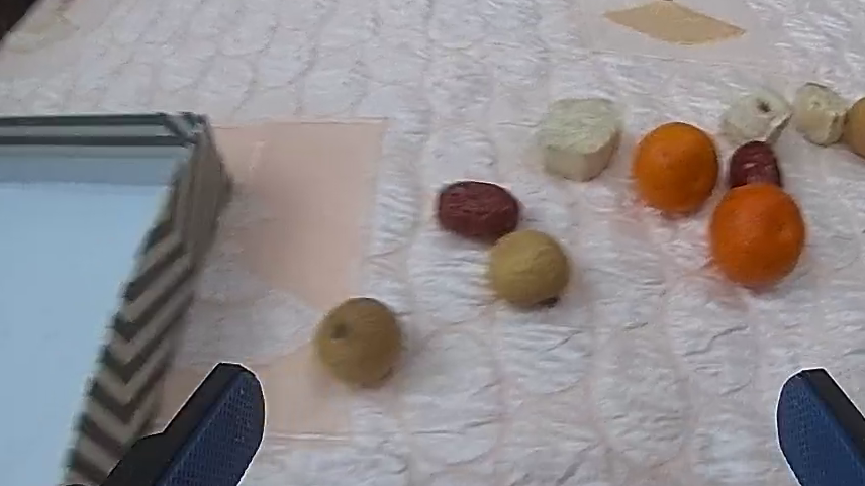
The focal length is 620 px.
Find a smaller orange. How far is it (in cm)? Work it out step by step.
Pixel: (755, 232)
Edges: (757, 183), (757, 286)
Size in pixels = 286 - 183 = 103 px
Real size ≈ 3.4 cm
Depth = focal length · real size / size in pixels = 620 · 3.4 / 103 = 20.5 cm
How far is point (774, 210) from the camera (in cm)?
18.9
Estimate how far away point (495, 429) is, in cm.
16.5
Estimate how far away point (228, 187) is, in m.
0.22
